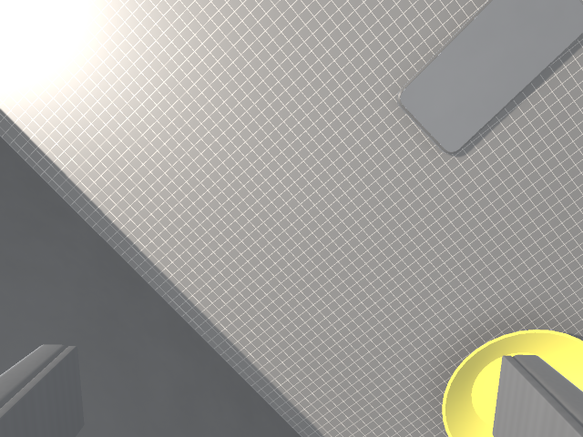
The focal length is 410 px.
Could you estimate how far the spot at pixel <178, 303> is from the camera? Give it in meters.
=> 0.406 meters
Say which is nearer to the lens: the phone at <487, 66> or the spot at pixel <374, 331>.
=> the phone at <487, 66>
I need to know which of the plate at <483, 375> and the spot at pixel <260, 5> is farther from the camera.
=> the plate at <483, 375>
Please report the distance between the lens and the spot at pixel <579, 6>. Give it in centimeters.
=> 32.3 centimeters
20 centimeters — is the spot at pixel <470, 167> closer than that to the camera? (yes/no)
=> no
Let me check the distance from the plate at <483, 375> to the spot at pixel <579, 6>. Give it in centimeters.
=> 33.9 centimeters
